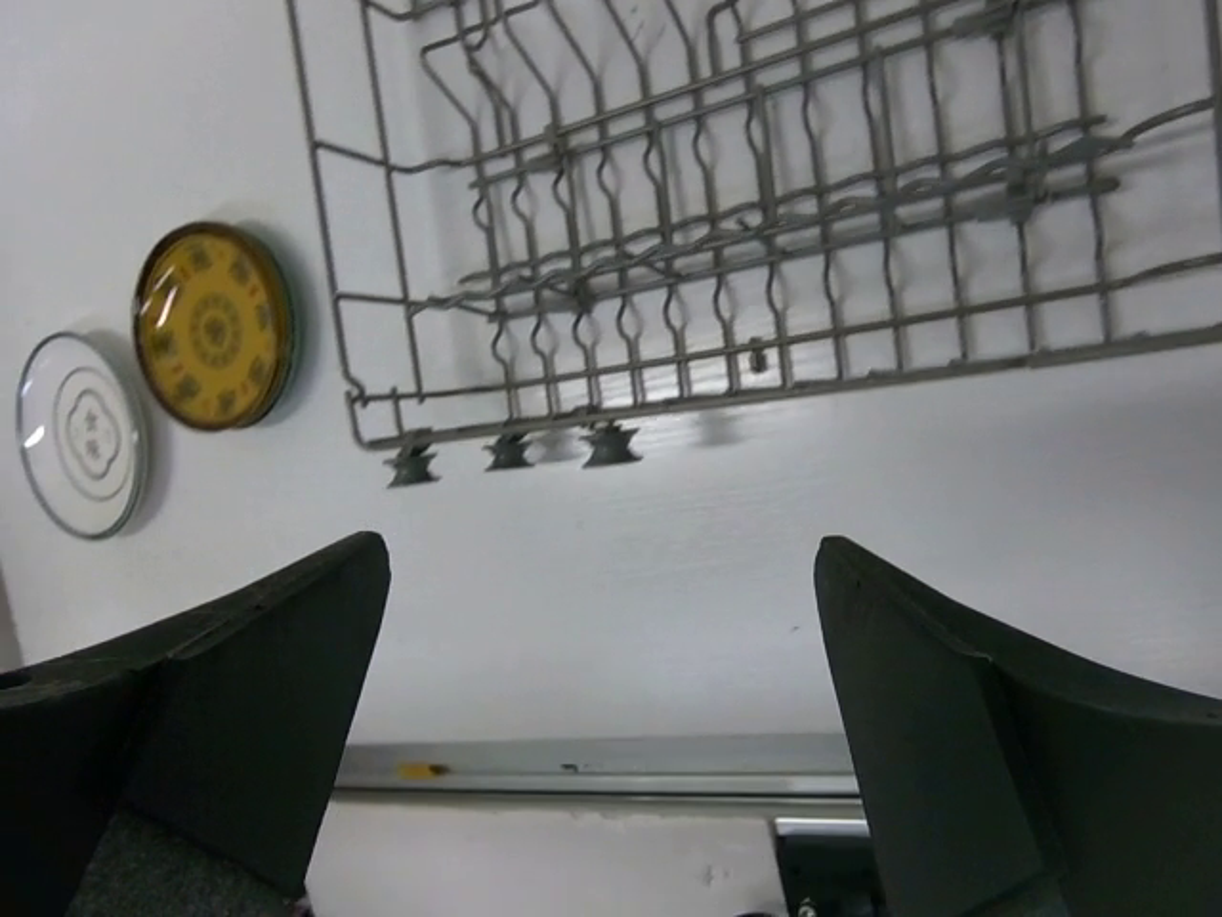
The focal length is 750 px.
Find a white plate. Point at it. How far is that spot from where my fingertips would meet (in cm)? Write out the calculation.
Where the fingertips would meet: at (598, 549), depth: about 14.9 cm
White plate: at (83, 444), depth: about 67.7 cm
Ahead = object depth - fingertip depth = 67.7 - 14.9 = 52.8 cm
Right of the fingertips: about -49.2 cm
Down from the fingertips: about -2.7 cm
Straight-line distance = sqrt(ahead^2 + right^2 + down^2) = sqrt(52.8^2 + (-49.2)^2 + (-2.7)^2) = 72.2 cm
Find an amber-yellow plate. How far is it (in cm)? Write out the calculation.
Location: (214, 333)
Edge pixels: (214, 224), (214, 428)
Apparent size = 428 - 224 = 204 px
Actual size: about 14.8 cm
Distance from the camera = focal length * actual size / apparent size = 750 * 14.8 / 204 = 54.4 cm
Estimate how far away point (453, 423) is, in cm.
49.5
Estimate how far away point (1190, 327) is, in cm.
31.8
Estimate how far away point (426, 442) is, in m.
0.482
